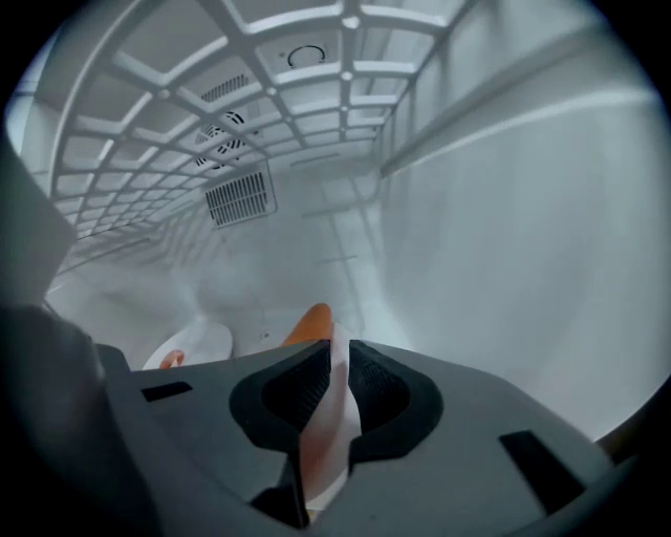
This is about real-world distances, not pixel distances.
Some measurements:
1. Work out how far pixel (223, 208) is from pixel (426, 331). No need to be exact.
26 centimetres.
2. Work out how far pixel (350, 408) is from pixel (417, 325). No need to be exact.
9 centimetres.
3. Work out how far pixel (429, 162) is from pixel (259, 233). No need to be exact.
19 centimetres.
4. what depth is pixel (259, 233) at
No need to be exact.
19 centimetres.
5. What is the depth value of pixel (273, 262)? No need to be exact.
20 centimetres.
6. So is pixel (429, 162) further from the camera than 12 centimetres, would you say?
No.
